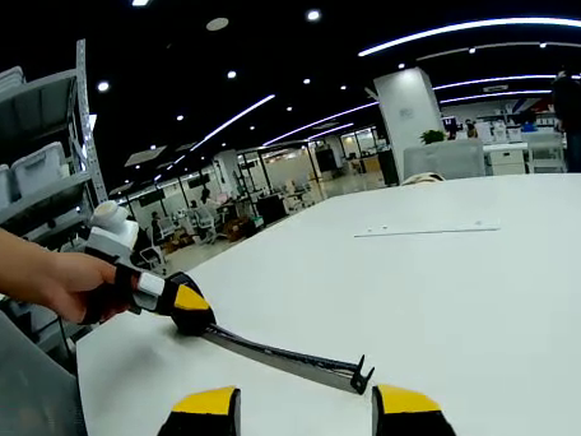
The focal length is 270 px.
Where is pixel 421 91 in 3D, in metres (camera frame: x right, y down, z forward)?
(2.544, -2.687, 4.580)

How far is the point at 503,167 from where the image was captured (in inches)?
88.96

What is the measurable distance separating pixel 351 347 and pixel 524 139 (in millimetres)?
5253

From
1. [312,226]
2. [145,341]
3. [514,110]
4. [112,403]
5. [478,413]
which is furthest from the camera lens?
[514,110]

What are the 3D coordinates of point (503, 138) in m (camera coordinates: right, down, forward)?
(3.825, -1.674, 3.657)

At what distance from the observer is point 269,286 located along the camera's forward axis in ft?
1.429

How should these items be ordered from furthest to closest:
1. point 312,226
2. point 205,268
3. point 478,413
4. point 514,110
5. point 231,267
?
1. point 514,110
2. point 312,226
3. point 205,268
4. point 231,267
5. point 478,413

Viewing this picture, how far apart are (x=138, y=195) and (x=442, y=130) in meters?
6.586

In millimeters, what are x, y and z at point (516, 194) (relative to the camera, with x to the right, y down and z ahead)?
(565, -89, 504)

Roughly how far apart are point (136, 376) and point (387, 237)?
18.88 inches

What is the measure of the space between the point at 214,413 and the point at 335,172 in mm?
5600

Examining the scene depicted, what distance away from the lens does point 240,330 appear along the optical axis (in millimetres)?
319

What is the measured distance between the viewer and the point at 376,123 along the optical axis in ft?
17.971

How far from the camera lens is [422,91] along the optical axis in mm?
4573

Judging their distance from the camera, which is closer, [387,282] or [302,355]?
[302,355]

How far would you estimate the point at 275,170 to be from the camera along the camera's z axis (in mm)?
5794

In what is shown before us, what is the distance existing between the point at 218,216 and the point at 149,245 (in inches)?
60.16

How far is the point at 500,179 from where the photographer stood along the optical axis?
72.2 cm

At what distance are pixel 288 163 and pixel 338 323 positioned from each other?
5570 millimetres

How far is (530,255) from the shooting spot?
0.248 metres

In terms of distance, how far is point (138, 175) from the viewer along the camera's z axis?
5.330 metres

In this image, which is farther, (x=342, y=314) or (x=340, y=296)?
(x=340, y=296)

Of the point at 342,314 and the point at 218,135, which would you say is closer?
the point at 342,314
